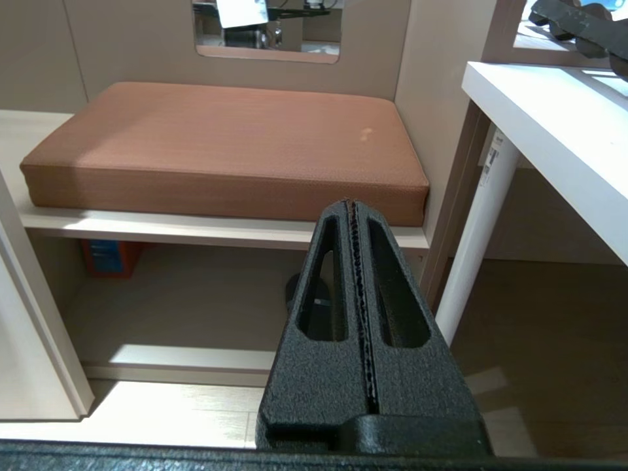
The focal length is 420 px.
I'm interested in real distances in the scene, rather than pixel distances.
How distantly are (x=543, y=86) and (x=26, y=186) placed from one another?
83.1 centimetres

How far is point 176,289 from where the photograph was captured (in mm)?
1059

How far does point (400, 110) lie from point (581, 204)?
2.278 feet

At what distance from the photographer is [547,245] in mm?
1313

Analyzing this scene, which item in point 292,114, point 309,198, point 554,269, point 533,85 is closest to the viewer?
point 533,85

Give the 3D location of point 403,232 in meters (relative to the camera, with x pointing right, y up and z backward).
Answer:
(0.153, 0.005, -0.727)

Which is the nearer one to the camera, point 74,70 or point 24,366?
point 24,366

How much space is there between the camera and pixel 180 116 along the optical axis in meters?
0.854

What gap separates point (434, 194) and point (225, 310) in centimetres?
58.0

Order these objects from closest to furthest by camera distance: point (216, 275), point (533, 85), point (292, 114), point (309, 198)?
point (533, 85), point (309, 198), point (292, 114), point (216, 275)

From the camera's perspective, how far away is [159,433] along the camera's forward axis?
0.844 meters

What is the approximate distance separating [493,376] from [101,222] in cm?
90.0

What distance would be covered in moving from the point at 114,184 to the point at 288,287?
1.686ft

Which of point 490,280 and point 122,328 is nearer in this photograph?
point 122,328

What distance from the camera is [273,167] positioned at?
2.299 ft

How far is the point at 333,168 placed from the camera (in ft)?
2.327

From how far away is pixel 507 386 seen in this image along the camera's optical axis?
0.975 metres

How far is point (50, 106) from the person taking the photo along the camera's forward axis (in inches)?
41.24

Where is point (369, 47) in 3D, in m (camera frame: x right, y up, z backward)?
(0.127, 0.434, -0.979)

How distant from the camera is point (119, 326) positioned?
0.961 m

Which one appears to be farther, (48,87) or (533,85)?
(48,87)

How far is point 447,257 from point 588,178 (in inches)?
15.74

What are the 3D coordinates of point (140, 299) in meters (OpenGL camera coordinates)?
(-0.423, -0.158, -1.026)
